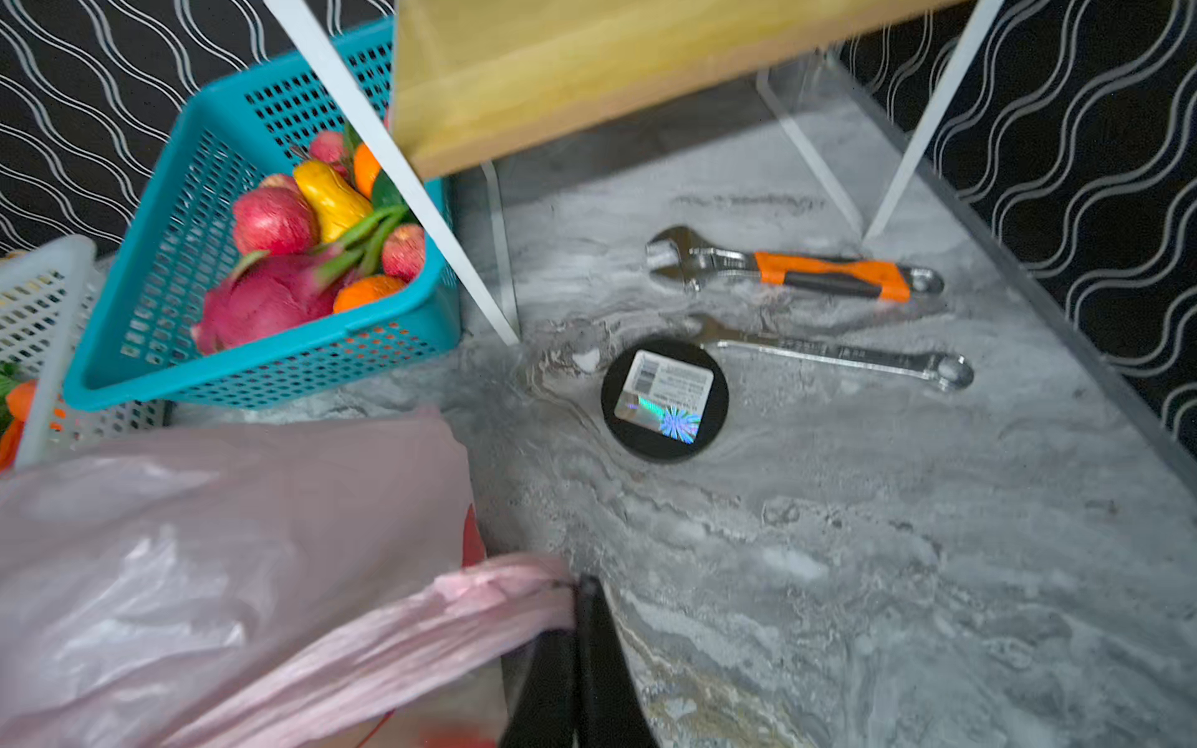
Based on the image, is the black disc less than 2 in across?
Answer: No
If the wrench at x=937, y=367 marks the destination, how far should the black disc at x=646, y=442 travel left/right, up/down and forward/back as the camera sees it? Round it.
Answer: 7 in to the right, 2 in up, 0 in forward
